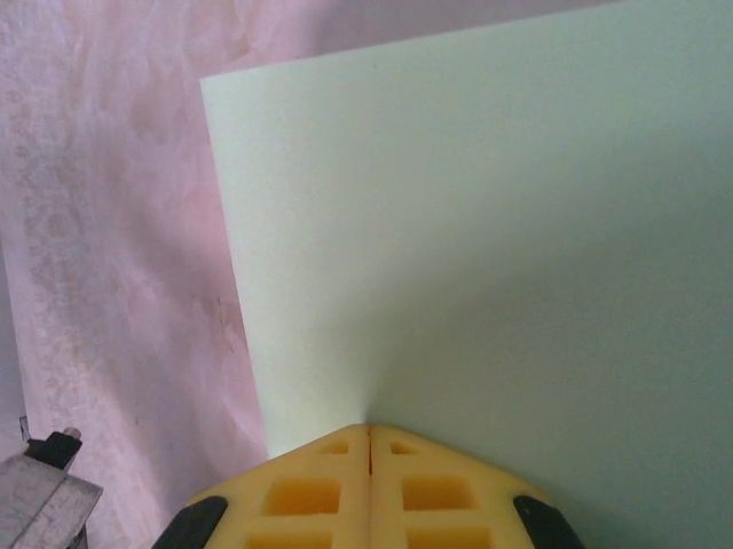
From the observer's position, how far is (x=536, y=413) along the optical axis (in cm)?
7.0

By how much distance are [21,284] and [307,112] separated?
45.4 centimetres

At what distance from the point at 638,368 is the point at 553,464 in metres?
0.021

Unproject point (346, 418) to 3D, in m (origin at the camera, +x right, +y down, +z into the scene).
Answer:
(-0.004, 0.030, 0.099)

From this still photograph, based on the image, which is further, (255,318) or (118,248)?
(118,248)

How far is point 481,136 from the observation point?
0.070 metres

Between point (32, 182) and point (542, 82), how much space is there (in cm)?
36.6

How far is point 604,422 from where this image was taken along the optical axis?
2.47 inches

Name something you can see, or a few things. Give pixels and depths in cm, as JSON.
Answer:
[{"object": "flat green paper", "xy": [481, 229], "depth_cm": 7.2}, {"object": "metal bracket", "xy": [40, 498], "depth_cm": 10.2}]

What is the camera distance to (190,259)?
149 millimetres

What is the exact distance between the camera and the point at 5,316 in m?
0.532

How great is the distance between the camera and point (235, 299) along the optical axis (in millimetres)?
132

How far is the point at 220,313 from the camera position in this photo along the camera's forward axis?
0.458 ft

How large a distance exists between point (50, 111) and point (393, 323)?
0.269 m

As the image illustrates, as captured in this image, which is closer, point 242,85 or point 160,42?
point 242,85

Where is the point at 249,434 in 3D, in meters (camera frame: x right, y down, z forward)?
(-0.036, 0.048, 0.138)

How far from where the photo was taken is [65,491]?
10.6 centimetres
